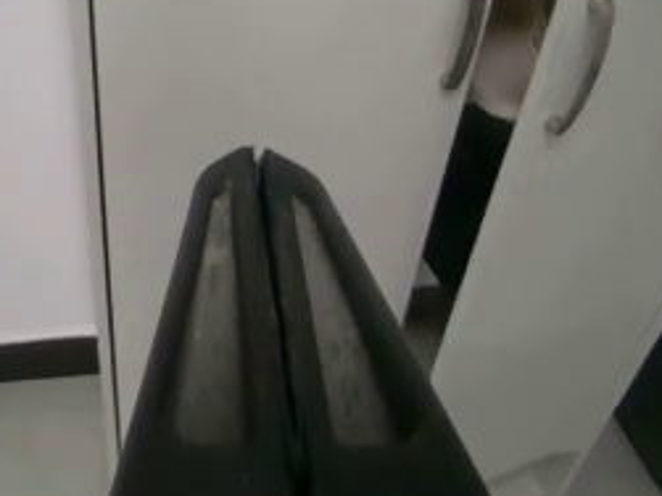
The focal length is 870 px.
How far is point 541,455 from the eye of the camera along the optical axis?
1020 mm

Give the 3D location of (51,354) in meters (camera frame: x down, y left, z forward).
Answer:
(0.142, 0.371, 1.109)

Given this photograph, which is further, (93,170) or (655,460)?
(655,460)

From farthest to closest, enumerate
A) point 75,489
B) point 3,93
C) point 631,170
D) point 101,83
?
point 75,489 → point 3,93 → point 631,170 → point 101,83

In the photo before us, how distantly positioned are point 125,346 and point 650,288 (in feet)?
1.576

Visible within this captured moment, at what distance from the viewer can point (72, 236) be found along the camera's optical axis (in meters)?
0.988

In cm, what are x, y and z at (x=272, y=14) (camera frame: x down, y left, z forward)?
(-14.0, 3.6, 51.7)

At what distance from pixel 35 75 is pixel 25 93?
25 millimetres

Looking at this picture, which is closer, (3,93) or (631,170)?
(631,170)

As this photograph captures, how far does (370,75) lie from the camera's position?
1.887 ft

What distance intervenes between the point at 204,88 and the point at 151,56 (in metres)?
0.044

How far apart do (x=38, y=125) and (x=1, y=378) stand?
408mm

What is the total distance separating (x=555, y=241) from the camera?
2.407 ft

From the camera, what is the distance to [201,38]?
1.672 feet

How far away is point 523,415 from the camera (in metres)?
0.937

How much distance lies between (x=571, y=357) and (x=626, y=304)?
76 mm

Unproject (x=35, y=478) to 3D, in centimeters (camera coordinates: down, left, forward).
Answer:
(28.7, 36.7, 103.8)

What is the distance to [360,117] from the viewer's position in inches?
23.58

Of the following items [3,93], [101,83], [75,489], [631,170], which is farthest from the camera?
[75,489]

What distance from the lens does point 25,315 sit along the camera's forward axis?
106.1 centimetres

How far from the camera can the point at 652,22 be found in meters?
0.606

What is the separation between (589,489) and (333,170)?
2.417 feet
